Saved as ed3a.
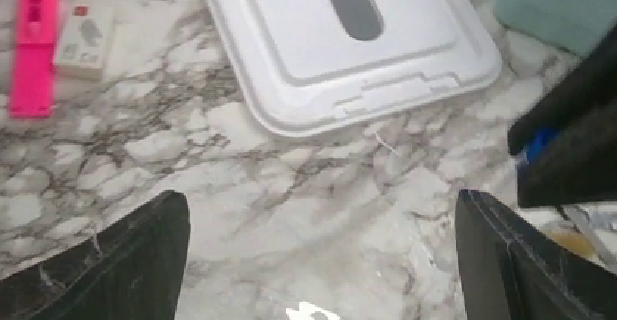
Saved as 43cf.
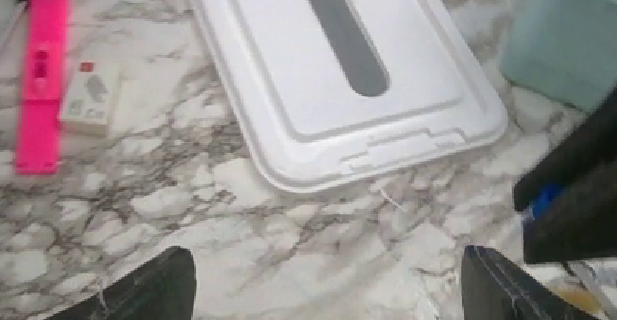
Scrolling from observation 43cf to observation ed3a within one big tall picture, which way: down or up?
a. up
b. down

b

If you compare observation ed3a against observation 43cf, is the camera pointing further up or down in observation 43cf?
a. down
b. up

b

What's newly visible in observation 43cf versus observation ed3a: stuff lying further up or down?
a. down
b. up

b

